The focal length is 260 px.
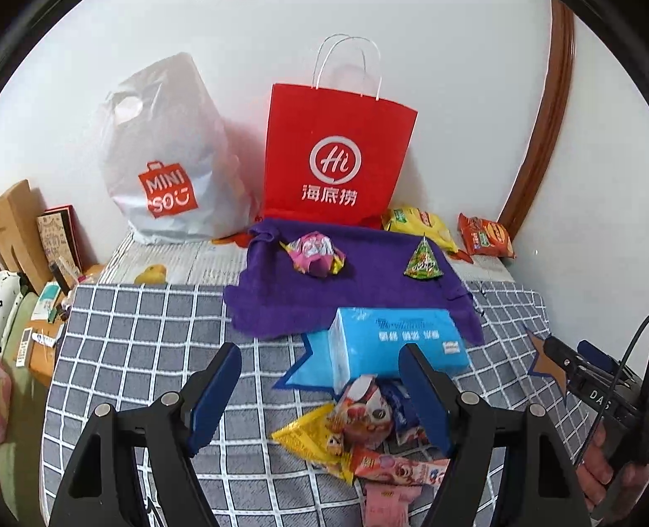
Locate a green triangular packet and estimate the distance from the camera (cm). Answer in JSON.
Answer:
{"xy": [425, 259], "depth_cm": 41.8}

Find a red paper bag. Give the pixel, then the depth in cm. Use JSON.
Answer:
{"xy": [338, 157], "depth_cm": 39.2}

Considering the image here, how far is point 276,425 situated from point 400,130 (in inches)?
17.21

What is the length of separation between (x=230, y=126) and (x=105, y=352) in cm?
44.3

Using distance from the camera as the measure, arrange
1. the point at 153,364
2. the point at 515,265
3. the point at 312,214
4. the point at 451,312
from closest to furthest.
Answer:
the point at 153,364 → the point at 451,312 → the point at 312,214 → the point at 515,265

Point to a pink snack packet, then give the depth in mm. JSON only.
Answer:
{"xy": [315, 253], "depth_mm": 331}

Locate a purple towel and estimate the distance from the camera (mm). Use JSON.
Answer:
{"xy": [308, 294], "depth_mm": 363}

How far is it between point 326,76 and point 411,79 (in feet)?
0.578

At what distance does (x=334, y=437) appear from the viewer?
177 millimetres

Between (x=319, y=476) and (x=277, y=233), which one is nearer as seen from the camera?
(x=319, y=476)

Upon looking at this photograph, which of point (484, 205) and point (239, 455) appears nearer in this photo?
point (239, 455)

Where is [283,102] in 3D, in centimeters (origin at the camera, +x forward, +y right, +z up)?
(32.4, -5.9, 24.0)

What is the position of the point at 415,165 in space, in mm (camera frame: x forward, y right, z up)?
(540, 210, 230)

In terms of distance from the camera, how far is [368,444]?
0.655ft

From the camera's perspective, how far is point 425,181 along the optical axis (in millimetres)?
568

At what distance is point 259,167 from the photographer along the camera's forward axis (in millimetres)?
492

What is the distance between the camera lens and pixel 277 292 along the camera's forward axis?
0.344m

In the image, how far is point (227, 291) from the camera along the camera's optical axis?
29.9 cm

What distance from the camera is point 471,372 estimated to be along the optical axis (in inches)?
11.84

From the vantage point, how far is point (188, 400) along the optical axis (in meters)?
0.065

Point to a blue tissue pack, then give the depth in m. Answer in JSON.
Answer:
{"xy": [392, 345], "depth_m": 0.253}

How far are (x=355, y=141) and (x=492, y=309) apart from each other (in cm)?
39.3

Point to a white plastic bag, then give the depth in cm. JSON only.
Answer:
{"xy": [171, 165], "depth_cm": 30.6}
